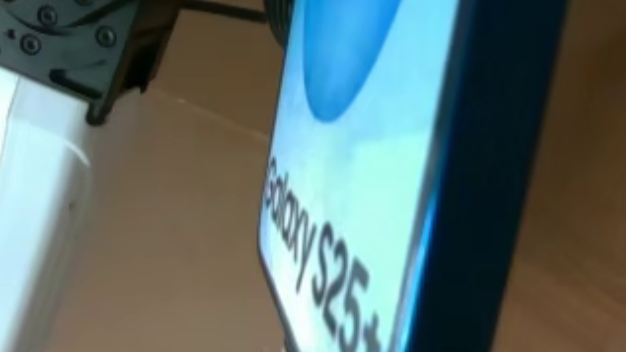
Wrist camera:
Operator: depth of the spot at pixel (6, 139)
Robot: about 10.0 in
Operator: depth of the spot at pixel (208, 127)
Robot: about 34.0 in
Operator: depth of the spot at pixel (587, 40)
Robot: about 30.3 in
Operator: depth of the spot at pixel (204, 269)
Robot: about 34.7 in
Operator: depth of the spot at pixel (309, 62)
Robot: about 3.7 in
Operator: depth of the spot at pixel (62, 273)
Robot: about 11.2 in
